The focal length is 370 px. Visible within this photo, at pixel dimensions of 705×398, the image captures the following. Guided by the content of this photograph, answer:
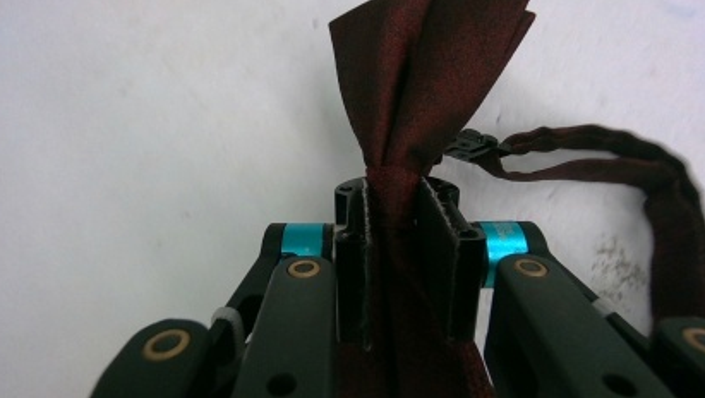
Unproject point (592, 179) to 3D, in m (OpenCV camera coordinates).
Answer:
(0.082, -0.007, 0.126)

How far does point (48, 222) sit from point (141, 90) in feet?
0.203

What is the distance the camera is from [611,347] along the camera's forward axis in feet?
0.164

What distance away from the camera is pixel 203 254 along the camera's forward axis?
136 millimetres

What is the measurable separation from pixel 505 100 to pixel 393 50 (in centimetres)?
7.0

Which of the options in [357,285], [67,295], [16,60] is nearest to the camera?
[357,285]

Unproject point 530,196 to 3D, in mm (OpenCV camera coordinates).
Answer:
(64, -1, 132)

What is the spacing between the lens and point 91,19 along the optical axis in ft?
0.523

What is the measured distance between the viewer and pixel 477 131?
128 mm

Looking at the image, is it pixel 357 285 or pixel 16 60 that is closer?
pixel 357 285

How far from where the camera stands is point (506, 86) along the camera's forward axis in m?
0.141

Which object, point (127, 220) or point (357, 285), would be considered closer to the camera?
point (357, 285)

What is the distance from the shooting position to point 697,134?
0.132m

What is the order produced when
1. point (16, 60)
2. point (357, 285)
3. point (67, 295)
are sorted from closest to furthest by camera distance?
point (357, 285) → point (67, 295) → point (16, 60)

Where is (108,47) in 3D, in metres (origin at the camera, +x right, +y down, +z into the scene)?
(-0.103, -0.064, 0.156)

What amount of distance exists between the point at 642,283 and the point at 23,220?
8.86 inches

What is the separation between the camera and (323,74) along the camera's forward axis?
5.78 inches

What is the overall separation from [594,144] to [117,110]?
178mm

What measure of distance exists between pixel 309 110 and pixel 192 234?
0.209ft

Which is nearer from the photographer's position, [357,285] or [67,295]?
[357,285]

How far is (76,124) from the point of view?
0.492 feet

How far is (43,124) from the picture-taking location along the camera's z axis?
151 millimetres

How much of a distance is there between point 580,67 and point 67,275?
208mm
